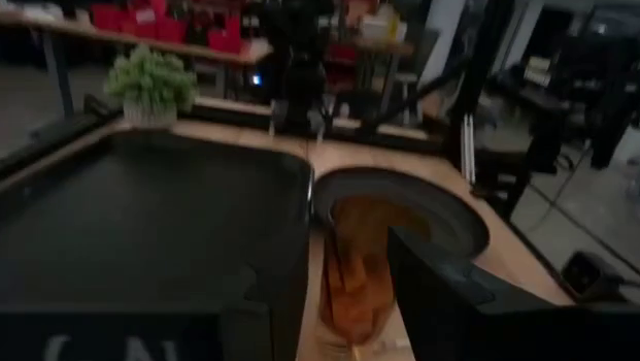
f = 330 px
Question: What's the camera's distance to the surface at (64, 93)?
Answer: 2.527 meters.

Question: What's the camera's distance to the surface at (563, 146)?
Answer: 0.802 meters.

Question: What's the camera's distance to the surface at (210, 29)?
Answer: 2.120 meters.

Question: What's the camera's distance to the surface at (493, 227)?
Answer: 0.541 meters.

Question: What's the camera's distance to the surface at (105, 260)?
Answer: 0.332 meters.

